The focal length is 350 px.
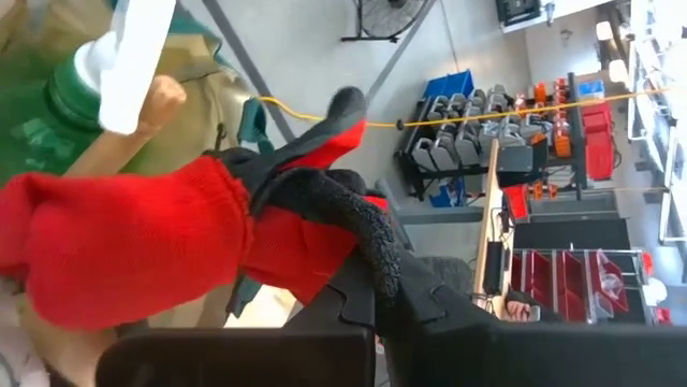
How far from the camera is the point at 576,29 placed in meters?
5.642

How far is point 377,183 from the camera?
2.488 meters

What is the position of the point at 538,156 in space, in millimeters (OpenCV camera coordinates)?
(1175, -233, 2049)

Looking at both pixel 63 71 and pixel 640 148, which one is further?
pixel 640 148

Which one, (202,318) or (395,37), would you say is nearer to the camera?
(202,318)

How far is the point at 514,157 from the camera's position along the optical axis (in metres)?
2.109

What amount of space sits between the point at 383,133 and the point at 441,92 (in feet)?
3.218

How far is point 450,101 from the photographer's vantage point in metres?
3.000

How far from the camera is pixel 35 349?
4.99 inches

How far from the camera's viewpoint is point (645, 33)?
5.222 m

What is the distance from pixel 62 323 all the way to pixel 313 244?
0.297 feet

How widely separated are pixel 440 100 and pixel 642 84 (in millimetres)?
4183

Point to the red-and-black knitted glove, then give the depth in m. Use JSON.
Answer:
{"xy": [161, 253], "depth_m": 0.118}

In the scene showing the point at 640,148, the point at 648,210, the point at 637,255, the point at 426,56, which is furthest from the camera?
the point at 640,148

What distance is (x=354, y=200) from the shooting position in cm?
10.7

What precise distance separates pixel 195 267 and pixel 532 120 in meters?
2.645

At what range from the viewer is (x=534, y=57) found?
590.1cm

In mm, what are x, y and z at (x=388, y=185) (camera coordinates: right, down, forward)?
(360, -78, 2634)
